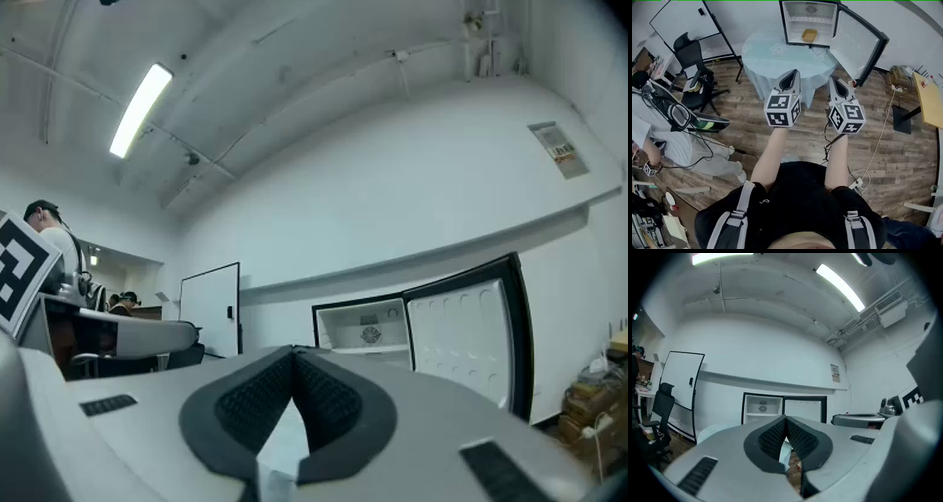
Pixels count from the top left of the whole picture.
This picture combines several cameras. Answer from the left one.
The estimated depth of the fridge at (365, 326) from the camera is 0.87 m.
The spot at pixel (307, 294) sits 1.53 m from the camera.
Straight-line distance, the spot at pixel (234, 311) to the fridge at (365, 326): 1.19 m.
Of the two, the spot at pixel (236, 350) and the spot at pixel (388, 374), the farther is the spot at pixel (236, 350).
